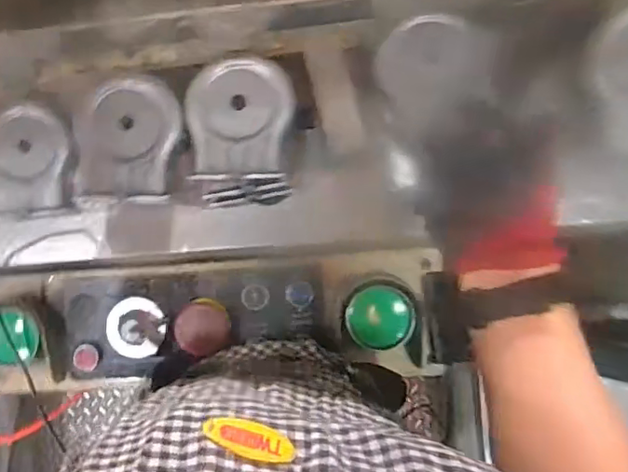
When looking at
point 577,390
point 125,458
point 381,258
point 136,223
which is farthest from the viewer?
point 381,258

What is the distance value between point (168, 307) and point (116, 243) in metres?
0.104

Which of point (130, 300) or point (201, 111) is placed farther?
point (130, 300)

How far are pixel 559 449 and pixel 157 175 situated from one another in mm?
369

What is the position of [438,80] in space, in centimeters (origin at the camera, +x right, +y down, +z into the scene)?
(10.5, -13.5, 54.3)

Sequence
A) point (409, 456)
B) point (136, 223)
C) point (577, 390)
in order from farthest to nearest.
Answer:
point (136, 223) → point (577, 390) → point (409, 456)

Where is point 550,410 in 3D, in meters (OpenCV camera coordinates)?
(0.143, 0.109, 0.376)

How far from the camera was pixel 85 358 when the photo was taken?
2.006ft

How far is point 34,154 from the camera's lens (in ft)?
1.857

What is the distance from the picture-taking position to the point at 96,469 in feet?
0.820

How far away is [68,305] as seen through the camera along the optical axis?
2.028 feet

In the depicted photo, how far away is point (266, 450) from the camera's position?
0.280 m

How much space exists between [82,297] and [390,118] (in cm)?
38.5

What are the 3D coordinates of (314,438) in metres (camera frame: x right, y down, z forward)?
(0.000, 0.106, 0.293)

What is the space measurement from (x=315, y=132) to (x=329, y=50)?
0.261ft

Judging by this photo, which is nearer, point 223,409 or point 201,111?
point 223,409

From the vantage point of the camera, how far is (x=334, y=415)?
1.199ft

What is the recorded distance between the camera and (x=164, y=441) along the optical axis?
0.268 m

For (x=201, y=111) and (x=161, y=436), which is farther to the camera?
(x=201, y=111)

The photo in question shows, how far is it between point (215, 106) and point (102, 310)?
0.900 feet

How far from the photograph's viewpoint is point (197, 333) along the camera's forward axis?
59.8cm

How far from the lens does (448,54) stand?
53.1 cm

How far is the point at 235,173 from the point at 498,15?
24.6 cm
